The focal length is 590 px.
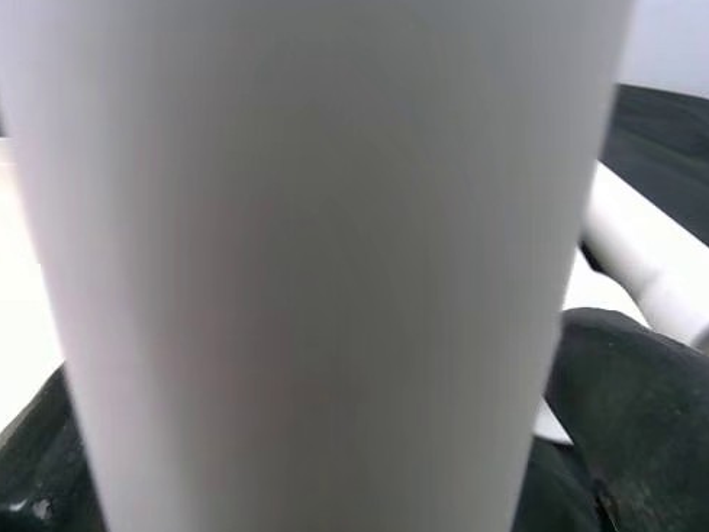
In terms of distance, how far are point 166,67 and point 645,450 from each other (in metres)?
0.065

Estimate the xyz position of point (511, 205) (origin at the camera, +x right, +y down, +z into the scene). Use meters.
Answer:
(0.013, -0.005, 0.051)

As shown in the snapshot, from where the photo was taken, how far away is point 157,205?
0.047 m

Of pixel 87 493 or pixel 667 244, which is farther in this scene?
pixel 667 244

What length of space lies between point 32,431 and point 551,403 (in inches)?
2.72

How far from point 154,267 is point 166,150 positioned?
0.034 feet

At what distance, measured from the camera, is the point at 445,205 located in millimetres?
48

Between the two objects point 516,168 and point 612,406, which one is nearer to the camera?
point 516,168

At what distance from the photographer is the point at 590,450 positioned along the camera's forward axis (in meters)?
0.076

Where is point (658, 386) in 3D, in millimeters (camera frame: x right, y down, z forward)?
(36, 14, 71)

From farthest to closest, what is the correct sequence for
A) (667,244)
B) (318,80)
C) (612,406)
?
1. (667,244)
2. (612,406)
3. (318,80)

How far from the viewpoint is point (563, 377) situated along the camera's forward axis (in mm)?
84

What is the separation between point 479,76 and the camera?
0.045m

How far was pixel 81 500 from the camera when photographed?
0.197 feet

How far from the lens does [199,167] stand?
0.149 ft

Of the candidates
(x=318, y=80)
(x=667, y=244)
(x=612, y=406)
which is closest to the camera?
(x=318, y=80)

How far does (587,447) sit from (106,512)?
0.197ft

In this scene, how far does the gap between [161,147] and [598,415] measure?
62mm

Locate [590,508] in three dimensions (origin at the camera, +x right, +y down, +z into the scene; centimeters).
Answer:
(3.0, 3.1, 7.5)

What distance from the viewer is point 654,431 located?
0.069 metres

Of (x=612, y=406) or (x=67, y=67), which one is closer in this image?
(x=67, y=67)

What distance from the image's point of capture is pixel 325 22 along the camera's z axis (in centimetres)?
4.2
